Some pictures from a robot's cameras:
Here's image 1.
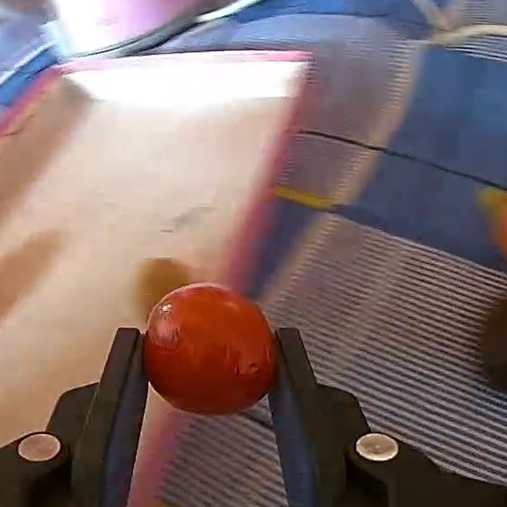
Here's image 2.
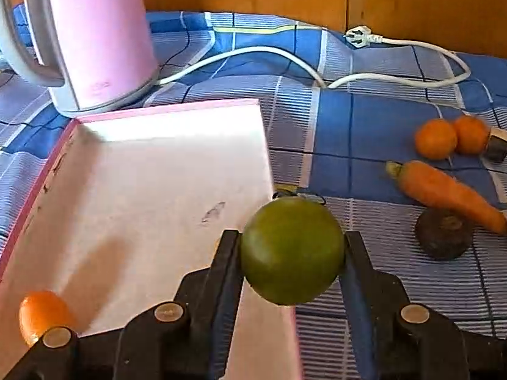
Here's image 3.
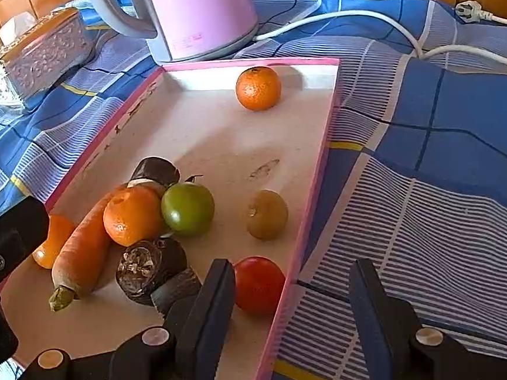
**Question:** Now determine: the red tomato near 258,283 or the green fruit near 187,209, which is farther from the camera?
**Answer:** green fruit

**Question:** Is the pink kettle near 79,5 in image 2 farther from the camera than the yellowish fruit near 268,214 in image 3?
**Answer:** yes

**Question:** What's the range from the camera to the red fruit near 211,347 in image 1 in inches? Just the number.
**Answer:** 4.1

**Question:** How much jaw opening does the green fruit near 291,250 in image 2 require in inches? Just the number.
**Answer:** 1.3

